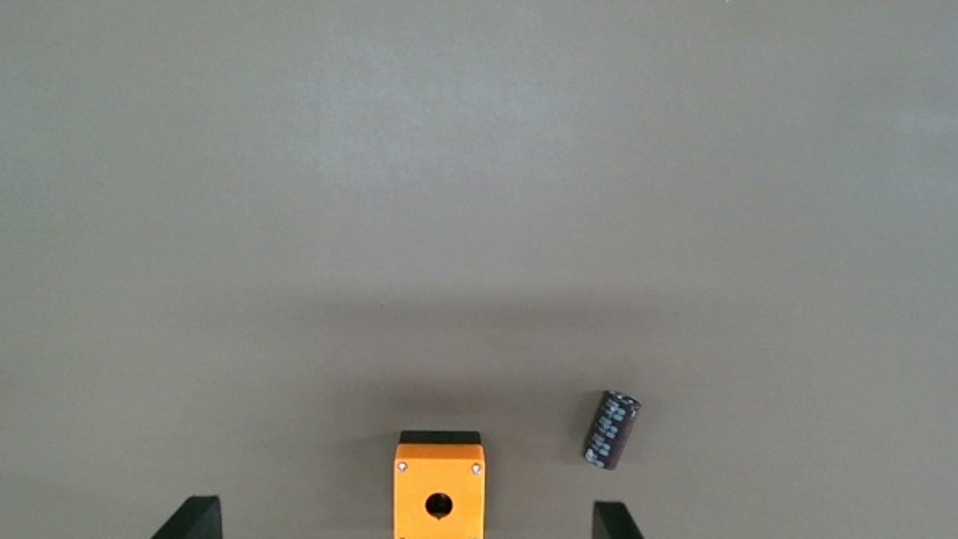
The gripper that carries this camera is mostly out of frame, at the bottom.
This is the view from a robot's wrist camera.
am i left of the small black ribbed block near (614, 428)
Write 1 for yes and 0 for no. 1
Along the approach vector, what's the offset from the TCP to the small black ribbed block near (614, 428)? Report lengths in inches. About 14.2 inches, forward only.
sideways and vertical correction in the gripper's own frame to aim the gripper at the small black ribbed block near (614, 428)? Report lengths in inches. You'd move 5.9 inches right and 4.1 inches down.
